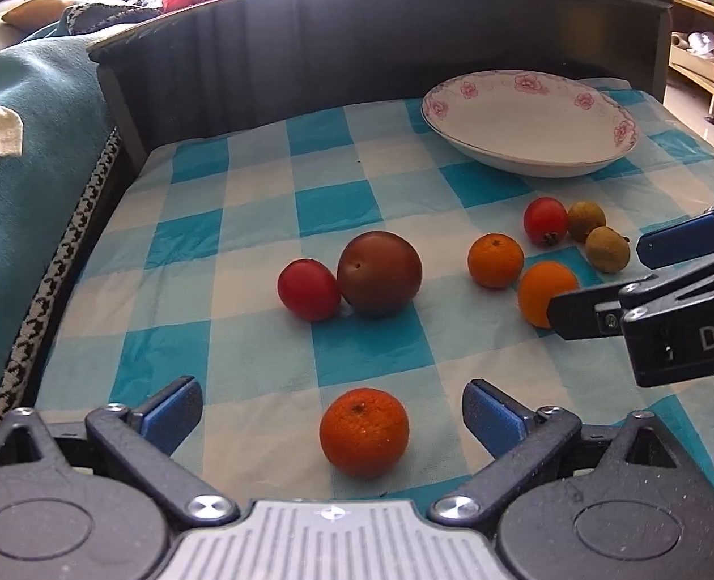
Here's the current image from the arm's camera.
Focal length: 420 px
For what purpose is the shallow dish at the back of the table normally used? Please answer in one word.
Serving
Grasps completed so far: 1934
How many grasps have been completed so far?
1934 grasps
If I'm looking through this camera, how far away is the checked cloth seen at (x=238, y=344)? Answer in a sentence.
From the viewpoint of this photo, the checked cloth seen at (x=238, y=344) is 0.214 m away.
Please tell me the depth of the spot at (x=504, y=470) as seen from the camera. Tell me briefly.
The scene depth at the spot at (x=504, y=470) is 0.074 m.
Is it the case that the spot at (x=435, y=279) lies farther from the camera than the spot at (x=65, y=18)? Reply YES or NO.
NO
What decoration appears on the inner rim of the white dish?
The rim is decorated with pink flowers.
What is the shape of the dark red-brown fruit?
Round, like a ball
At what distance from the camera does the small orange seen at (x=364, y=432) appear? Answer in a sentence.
The small orange seen at (x=364, y=432) appears at a camera distance of 0.146 m.
